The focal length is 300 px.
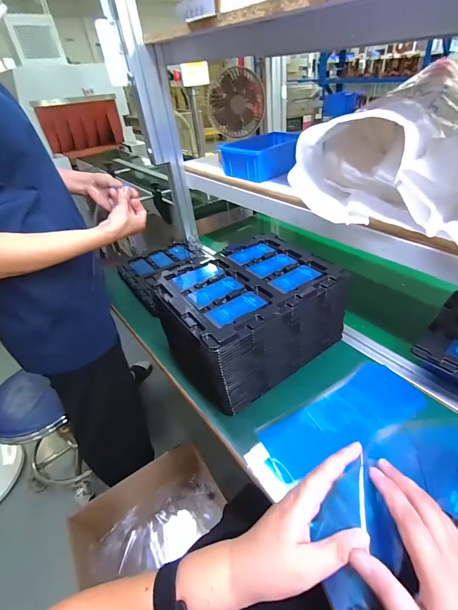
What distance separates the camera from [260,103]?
809 millimetres

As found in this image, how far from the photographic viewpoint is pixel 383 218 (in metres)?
0.458

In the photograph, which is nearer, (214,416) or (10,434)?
(214,416)

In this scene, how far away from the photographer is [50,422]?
0.975 meters

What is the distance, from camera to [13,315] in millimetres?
573

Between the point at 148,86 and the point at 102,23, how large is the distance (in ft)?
0.427

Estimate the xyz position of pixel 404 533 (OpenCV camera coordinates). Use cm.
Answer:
(13.9, 18.1, 22.2)

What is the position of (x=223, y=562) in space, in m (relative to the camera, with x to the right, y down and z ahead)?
(-0.003, 0.224, 0.253)

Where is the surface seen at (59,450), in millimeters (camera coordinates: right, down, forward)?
(-631, 552, 1160)

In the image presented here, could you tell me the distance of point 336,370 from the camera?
0.527 metres

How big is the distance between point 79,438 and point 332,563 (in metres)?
0.788

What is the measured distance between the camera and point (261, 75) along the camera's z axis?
0.887m

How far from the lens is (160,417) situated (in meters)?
1.278

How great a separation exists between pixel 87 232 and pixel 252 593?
1.833ft

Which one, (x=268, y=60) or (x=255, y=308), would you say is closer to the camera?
(x=255, y=308)

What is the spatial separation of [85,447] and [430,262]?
35.73 inches

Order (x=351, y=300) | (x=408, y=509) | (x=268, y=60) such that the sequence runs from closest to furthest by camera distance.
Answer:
(x=408, y=509) → (x=268, y=60) → (x=351, y=300)

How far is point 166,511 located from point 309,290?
0.956m

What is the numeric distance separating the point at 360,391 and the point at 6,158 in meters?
0.722

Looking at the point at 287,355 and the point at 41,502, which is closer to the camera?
the point at 287,355

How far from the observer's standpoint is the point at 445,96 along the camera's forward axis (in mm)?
480

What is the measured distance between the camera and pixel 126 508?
2.902 ft

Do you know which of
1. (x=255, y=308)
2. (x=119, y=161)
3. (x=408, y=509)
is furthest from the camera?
(x=119, y=161)
